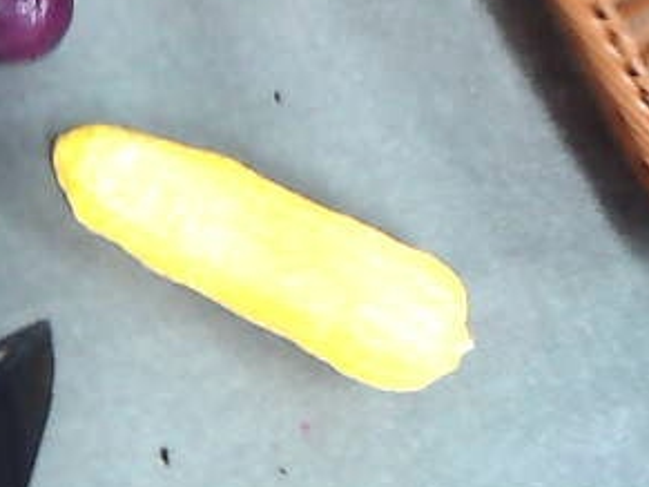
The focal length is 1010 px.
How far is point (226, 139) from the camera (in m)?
0.333
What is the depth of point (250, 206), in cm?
28.8
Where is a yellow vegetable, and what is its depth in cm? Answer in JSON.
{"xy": [364, 300], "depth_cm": 28.8}
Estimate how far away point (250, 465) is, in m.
0.300
